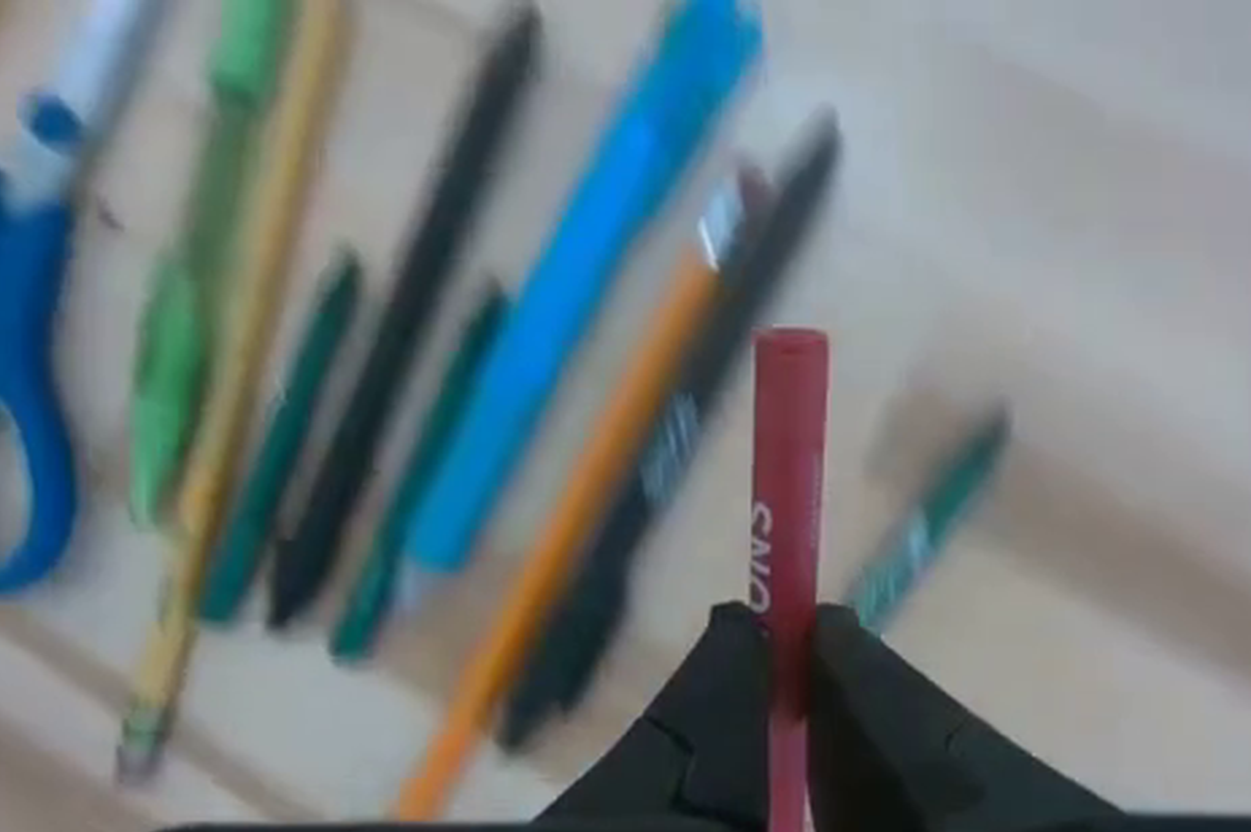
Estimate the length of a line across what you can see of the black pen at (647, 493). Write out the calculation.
Actual span ≈ 14.5 cm
Opposite edges: (520, 746), (835, 124)
Span in pixels = √((835 - 520)² + (746 - 124)²) = 697 px
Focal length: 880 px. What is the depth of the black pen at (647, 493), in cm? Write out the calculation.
Distance = focal length · actual span / span in pixels = 880 · 14.5 / 697 = 18.3 cm
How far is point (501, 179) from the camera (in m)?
0.19
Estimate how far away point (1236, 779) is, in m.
0.17
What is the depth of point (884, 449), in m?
0.18
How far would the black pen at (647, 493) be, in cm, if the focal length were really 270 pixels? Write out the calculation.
Distance = focal length · actual span / span in pixels = 270 · 14.5 / 697 = 5.6 cm
